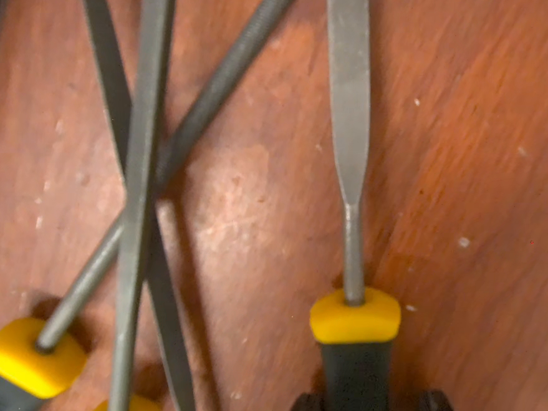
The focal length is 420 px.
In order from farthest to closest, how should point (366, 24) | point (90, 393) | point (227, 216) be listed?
point (90, 393), point (227, 216), point (366, 24)

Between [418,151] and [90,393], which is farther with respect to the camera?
[90,393]

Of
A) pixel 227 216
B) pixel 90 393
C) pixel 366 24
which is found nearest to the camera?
pixel 366 24

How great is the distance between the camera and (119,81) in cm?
8.4

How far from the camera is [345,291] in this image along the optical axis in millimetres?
82

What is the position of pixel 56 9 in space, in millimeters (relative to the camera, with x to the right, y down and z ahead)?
(-37, -33, 86)

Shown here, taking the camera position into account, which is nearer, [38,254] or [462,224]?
[462,224]

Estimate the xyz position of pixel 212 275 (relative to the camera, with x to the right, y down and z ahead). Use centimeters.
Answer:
(-1.1, 1.3, 9.5)

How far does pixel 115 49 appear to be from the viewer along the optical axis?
84 millimetres

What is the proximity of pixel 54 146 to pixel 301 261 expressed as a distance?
5.2 centimetres

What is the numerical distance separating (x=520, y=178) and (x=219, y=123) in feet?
0.196

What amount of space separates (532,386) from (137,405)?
0.287 ft

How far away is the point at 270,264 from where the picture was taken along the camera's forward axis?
92 mm

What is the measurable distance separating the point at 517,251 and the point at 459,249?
0.012 metres

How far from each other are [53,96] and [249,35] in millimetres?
40

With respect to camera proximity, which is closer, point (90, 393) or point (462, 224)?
point (462, 224)

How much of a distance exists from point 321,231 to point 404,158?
22 millimetres

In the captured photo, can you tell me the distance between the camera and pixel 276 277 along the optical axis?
0.303 feet

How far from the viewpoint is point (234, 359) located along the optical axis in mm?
101

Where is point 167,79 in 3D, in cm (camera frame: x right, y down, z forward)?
(-1.7, -2.0, 7.7)

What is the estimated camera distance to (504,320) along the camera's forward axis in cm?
8.3

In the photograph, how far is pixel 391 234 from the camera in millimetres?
83

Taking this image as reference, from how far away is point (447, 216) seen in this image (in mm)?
79
